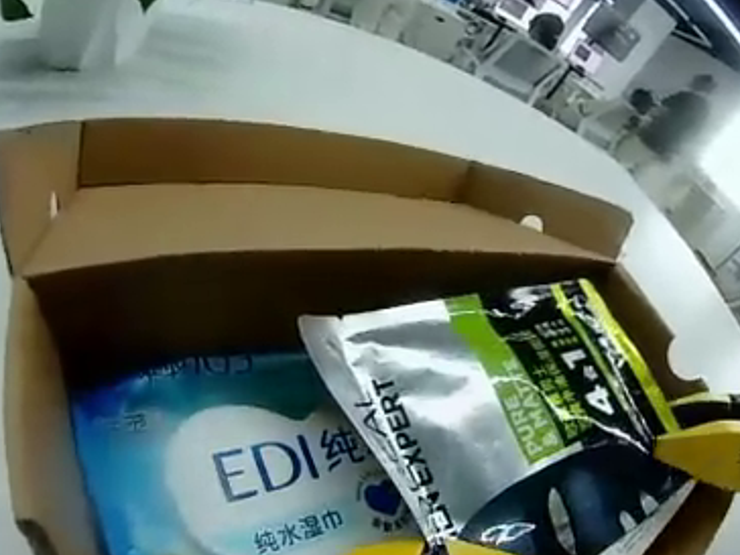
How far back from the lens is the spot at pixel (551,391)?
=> I'd estimate 14.6 cm.
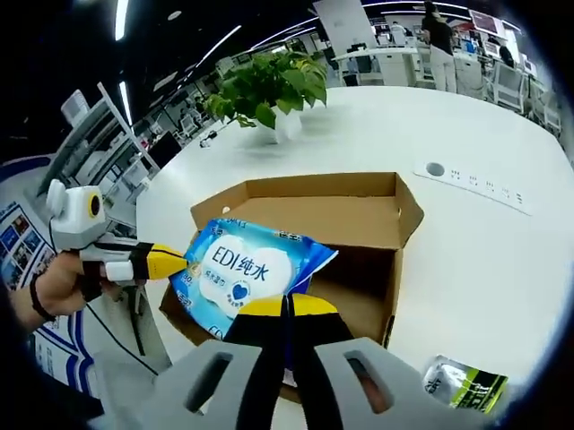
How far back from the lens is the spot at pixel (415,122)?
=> I'd estimate 39.2 cm.
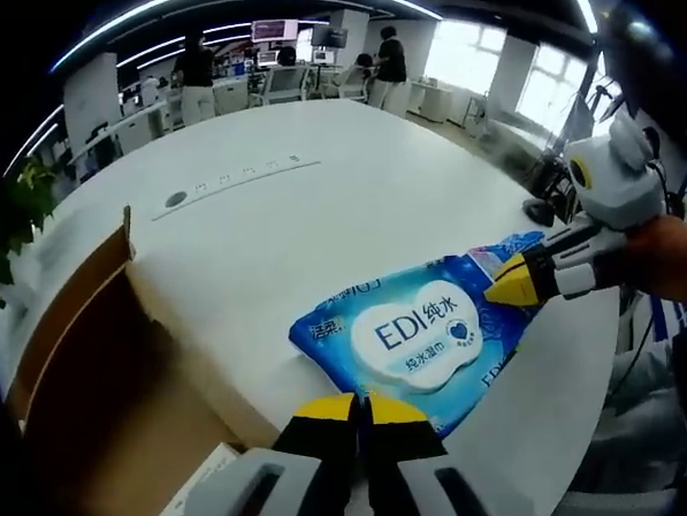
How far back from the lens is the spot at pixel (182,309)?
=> I'd estimate 19.1 cm.
